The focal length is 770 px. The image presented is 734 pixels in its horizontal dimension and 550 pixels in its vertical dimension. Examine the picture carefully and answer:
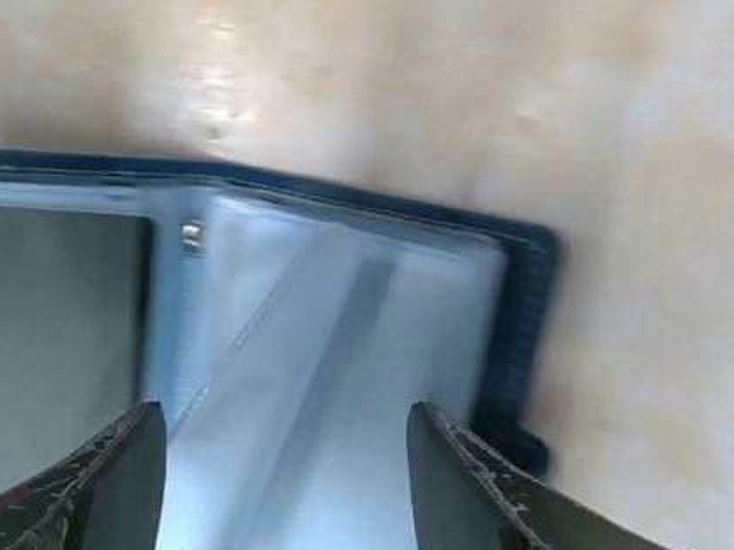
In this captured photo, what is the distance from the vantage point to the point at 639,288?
150 millimetres

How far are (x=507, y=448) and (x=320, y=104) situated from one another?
0.082 m

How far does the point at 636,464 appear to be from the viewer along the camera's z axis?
0.158m

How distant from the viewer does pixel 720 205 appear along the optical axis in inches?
5.64

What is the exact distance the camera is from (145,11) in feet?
0.550

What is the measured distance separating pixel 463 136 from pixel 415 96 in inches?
0.49

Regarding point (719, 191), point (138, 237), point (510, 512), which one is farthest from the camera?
point (138, 237)

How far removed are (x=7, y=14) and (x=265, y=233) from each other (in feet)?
0.279

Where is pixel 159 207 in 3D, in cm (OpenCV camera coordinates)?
(-4.4, -1.4, 16.0)

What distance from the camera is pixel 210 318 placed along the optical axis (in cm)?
16.9

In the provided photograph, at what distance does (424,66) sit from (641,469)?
9.2 centimetres

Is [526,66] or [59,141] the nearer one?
[526,66]

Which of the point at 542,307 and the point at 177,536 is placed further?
the point at 177,536

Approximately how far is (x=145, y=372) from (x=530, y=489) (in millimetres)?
107

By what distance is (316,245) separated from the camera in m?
0.159

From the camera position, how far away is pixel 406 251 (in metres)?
0.154

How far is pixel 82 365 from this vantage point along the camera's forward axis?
0.560 ft

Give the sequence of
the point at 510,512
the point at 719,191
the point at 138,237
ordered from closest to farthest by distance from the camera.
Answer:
the point at 510,512 < the point at 719,191 < the point at 138,237

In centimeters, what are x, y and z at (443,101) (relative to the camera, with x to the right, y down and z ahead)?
(1.5, -3.4, 15.3)

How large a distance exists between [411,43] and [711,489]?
0.349ft

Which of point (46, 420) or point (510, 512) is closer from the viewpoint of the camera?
point (510, 512)

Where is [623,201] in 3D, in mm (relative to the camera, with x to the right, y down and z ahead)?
(48, -14, 148)

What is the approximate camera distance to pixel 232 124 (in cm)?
16.7
